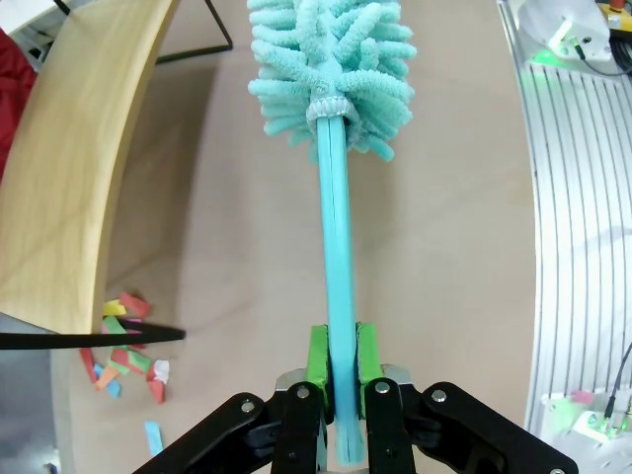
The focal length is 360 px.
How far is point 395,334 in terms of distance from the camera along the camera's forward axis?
1.175 feet

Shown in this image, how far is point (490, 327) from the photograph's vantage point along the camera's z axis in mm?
344

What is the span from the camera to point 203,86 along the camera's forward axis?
1.486 ft

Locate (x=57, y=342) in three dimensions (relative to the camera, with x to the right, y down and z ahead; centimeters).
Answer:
(-18.4, 6.9, 19.6)

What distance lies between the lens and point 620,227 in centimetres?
46.1

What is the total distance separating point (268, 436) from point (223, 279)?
31.3cm

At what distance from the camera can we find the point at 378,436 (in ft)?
0.271

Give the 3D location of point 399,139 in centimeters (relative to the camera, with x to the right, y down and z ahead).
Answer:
(9.1, -12.0, 39.6)

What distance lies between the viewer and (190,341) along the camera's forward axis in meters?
0.388

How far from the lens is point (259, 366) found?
37.2cm

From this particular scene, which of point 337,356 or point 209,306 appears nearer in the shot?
point 337,356

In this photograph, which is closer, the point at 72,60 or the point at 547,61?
the point at 72,60

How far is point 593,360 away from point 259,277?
523 mm

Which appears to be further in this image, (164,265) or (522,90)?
(522,90)

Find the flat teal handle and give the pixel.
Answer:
(335, 286)

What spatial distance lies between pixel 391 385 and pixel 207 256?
13.28 inches

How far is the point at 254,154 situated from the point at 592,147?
22.56 inches

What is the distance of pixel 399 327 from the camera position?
0.359 metres
